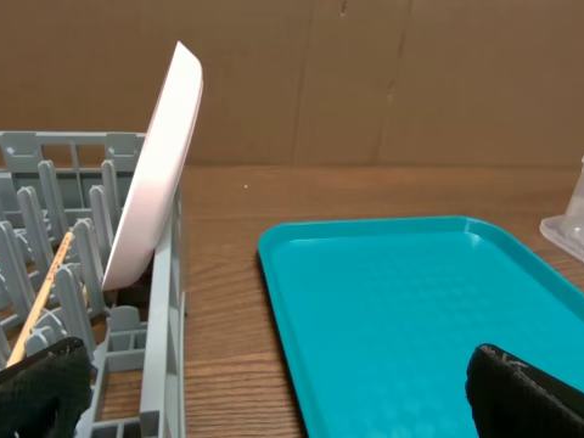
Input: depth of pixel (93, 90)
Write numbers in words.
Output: Fifty-two centimetres.
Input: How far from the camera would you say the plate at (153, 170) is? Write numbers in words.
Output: Twenty-one centimetres.
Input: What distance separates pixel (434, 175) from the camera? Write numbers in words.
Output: Sixty-five centimetres.
